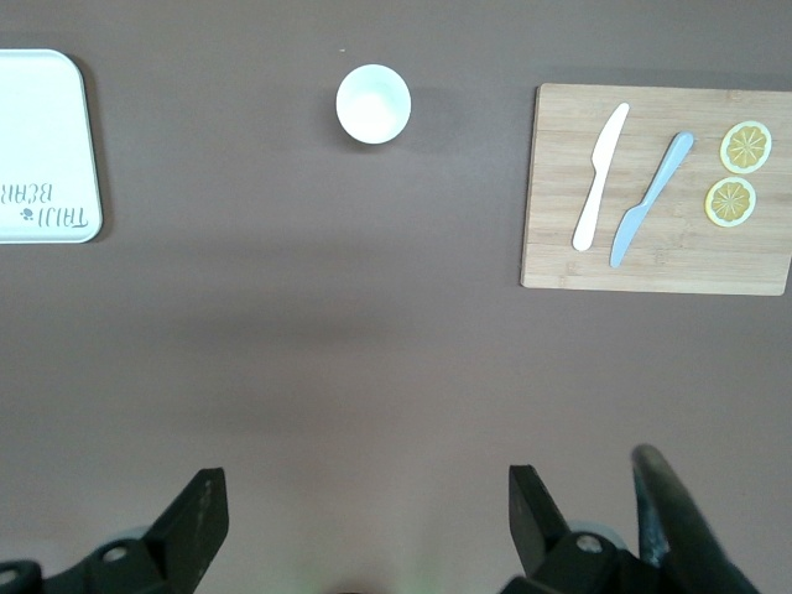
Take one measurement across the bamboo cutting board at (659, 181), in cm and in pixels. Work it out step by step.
True size ≈ 23.9 cm
Endpoints: (656, 291), (663, 87)
Size in the image = √((663 - 656)² + (291 - 87)²) = 204 px
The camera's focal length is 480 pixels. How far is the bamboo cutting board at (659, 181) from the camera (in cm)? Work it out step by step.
Distance from the camera = focal length · true size / size in the image = 480 · 23.9 / 204 = 56.2 cm
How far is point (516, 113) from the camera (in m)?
0.563
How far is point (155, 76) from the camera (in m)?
0.557
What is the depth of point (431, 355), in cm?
62.7
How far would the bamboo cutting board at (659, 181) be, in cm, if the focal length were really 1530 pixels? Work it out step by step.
Distance from the camera = focal length · true size / size in the image = 1530 · 23.9 / 204 = 179.2 cm
